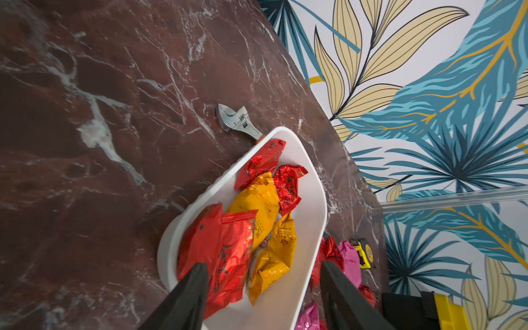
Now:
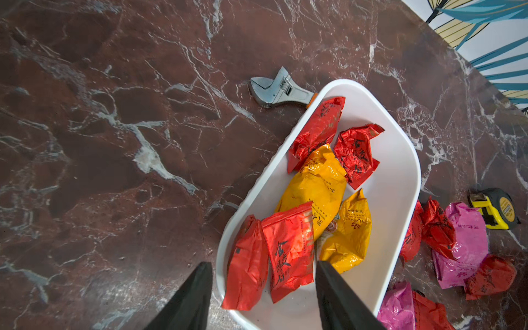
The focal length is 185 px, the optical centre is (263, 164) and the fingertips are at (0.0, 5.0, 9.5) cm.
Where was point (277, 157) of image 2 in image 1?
[230, 172]
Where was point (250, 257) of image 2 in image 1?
[209, 238]
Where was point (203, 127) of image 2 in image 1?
[167, 126]
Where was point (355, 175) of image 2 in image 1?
[285, 204]
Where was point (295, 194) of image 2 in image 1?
[242, 205]
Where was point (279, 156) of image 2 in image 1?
[233, 171]
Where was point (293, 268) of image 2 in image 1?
[229, 278]
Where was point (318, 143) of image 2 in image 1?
[263, 170]
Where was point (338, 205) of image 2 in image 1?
[272, 224]
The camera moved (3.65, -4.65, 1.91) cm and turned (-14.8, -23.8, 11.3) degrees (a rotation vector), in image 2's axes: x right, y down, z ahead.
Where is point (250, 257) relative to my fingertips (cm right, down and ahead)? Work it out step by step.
Same point in image 1: (209, 238)
Lens distortion: small
Corrected for the turn = (209, 238) rotated by (14.8, 23.8, -11.3) degrees = (298, 187)
Parallax in y = 187 - 257 = -70 px
Pixels from centre = 187 - 164 = 23 px
Depth = (focal length * move down - pixels from centre * move ahead) / parallax = (185 * (-4.65) - 23 * 1.91) / (-70) = (-860.25 - 43.93) / (-70) = -904.18 / (-70) = 12.9 cm
Right of the camera ~ -0.9 cm
Down from the camera ~ 6.1 cm
From the fingertips = (right, down, depth) - fingertips = (-0.9, 6.1, 12.9) - (0.0, 5.0, 9.5) = (-0.9, 1.1, 3.4) cm
Between the fingers? no
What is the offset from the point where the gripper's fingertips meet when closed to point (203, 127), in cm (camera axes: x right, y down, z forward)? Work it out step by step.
Same point in image 1: (167, 126)
Lens distortion: small
Corrected for the turn = (167, 126) rotated by (14.8, 23.8, -11.3) degrees = (238, 92)
Parallax in x = 238 - 203 = 35 px
Pixels from centre = 238 - 263 = -25 px
Depth = (focal length * move right - pixels from centre * move ahead) / parallax = (185 * 3.65 - (-25) * 1.91) / 35 = (675.25 - (-47.75)) / 35 = 723 / 35 = 20.7 cm
Right of the camera ~ -6.7 cm
Down from the camera ~ -3.9 cm
From the fingertips = (right, down, depth) - fingertips = (-6.7, -3.9, 20.7) - (0.0, 5.0, 9.5) = (-6.7, -8.9, 11.2) cm
Between the fingers? no
